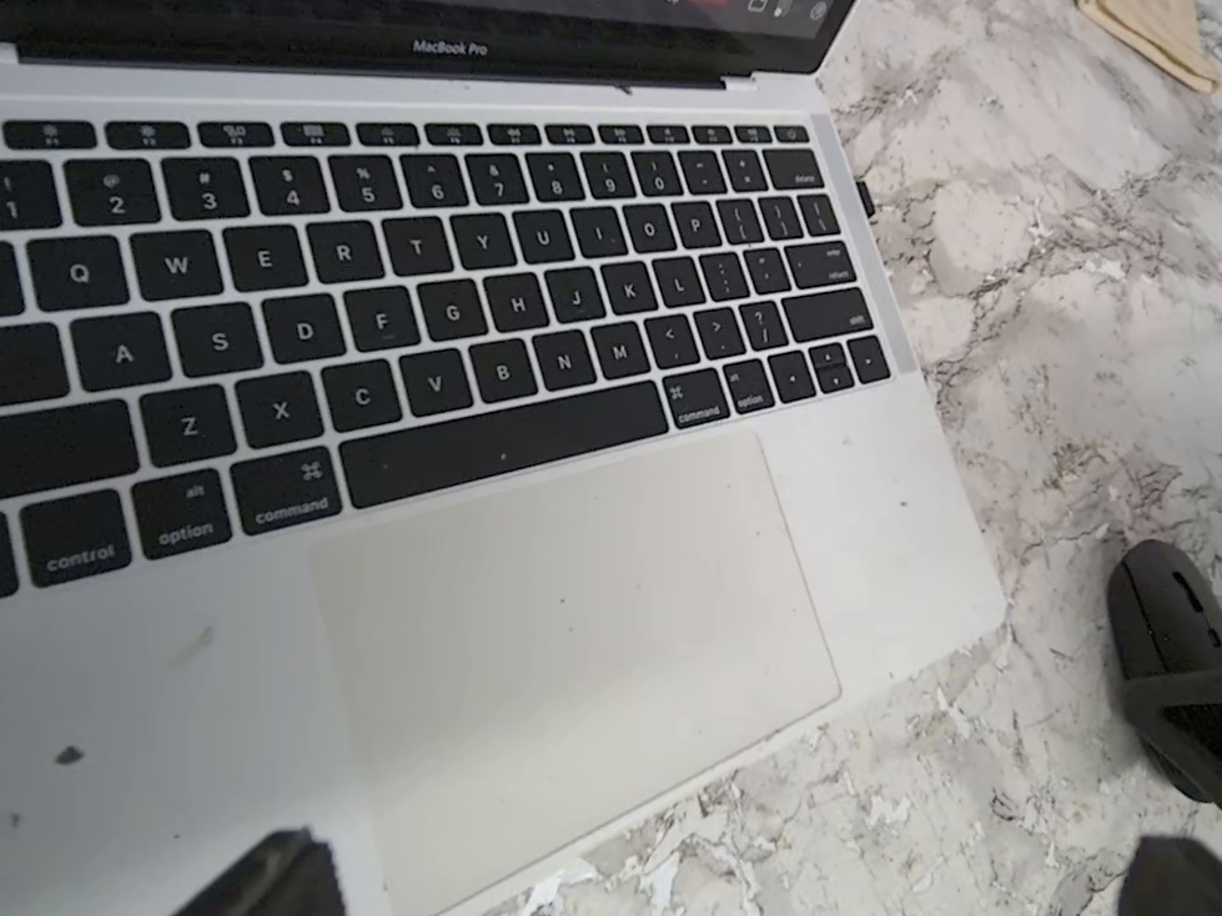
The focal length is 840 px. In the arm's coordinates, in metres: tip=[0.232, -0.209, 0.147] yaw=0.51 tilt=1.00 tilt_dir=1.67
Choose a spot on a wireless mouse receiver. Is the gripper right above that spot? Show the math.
Wireless mouse receiver: at (865, 200)
Going straight down, the gripper lands at: (430, 834)
Error right in the picture: about 0.146 m
Error up in the picture: about 0.221 m
Picture right, in the arm's axes = (cos(yaw), sin(yaw)) = (cos(0.51), sin(0.51)) = (0.873, 0.488)
Picture up, in the arm's axes = (-sin(yaw), cos(yaw)) = (-0.488, 0.873)
Move = error right * picture right + error up * picture up = 0.146 * (0.873, 0.488) + 0.221 * (-0.488, 0.873) = (0.020, 0.264) m
New position = tip + move = (0.232, -0.209) + (0.020, 0.264) = (0.252, 0.055) m
Length of the move = sqrt(0.020^2 + 0.264^2) = 0.265 m
Lined up (within 0.02 m)? 0.265 >= 0.02, so no
